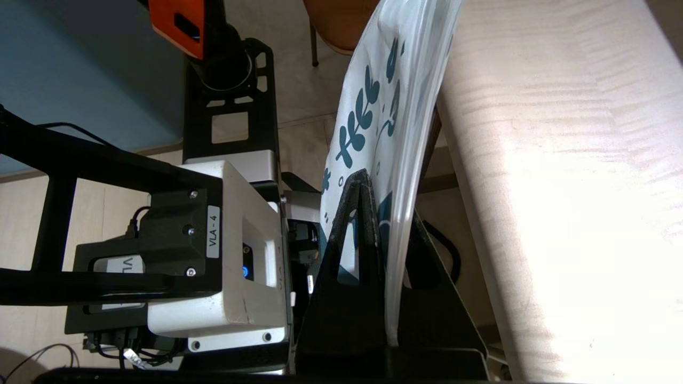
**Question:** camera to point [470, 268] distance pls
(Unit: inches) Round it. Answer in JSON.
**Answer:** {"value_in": 41}

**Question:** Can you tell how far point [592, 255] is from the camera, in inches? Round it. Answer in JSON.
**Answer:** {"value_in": 11}

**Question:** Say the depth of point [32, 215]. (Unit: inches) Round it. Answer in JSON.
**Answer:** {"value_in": 53}

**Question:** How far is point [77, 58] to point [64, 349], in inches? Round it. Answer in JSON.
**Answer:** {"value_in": 37}

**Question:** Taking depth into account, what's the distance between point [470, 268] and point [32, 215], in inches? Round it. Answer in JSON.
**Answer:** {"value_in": 65}

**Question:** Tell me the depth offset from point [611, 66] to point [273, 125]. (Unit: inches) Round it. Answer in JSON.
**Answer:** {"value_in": 10}

